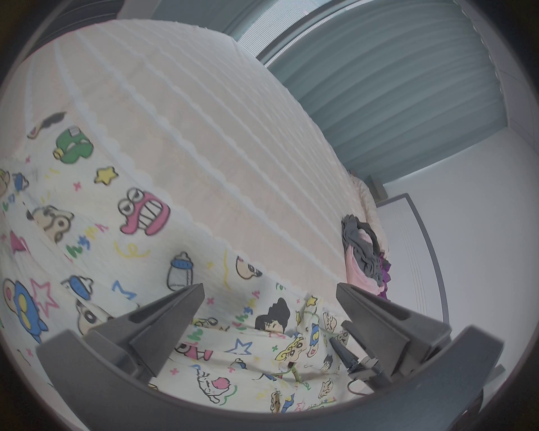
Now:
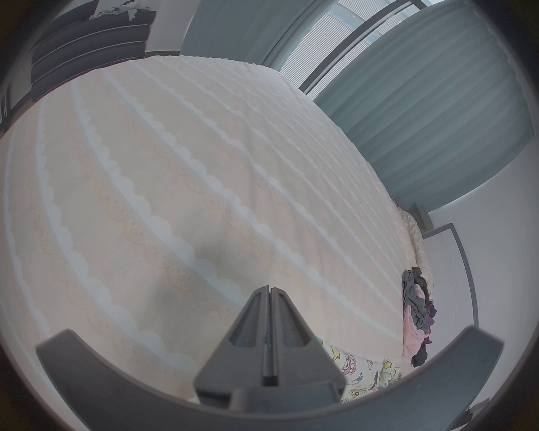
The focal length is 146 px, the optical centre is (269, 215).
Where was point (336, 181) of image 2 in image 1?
[244, 98]
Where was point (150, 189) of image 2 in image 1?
out of view
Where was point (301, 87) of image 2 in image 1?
[257, 57]
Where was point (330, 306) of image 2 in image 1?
[174, 152]
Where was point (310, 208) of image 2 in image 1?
[188, 91]
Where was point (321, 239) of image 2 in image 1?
[188, 108]
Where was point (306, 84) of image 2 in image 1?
[263, 54]
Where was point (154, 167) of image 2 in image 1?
out of view
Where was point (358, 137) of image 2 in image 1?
[309, 104]
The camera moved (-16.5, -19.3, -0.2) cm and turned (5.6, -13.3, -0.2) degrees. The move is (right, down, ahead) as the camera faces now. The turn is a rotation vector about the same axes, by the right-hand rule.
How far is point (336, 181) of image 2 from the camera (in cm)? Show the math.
In image 1: (244, 98)
Lens distortion: too large to triangulate
Estimated depth ≈ 36.3 cm
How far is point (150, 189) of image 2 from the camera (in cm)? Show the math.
In image 1: out of view, so can't triangulate
Estimated depth ≈ 11.7 cm
